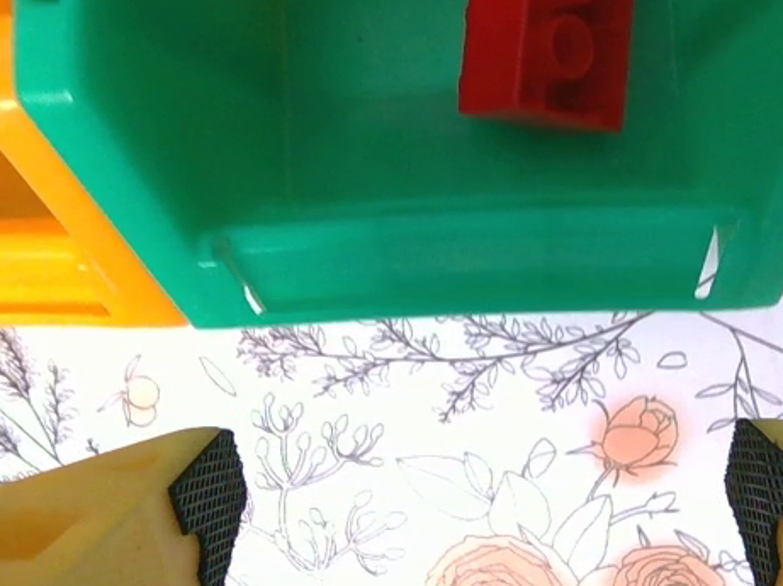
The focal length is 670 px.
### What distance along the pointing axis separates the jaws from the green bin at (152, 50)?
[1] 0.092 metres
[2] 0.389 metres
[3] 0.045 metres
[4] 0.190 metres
[3]

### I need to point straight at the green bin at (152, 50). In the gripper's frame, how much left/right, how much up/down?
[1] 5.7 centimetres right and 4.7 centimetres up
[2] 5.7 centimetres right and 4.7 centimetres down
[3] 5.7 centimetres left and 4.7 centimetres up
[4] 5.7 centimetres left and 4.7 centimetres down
[3]

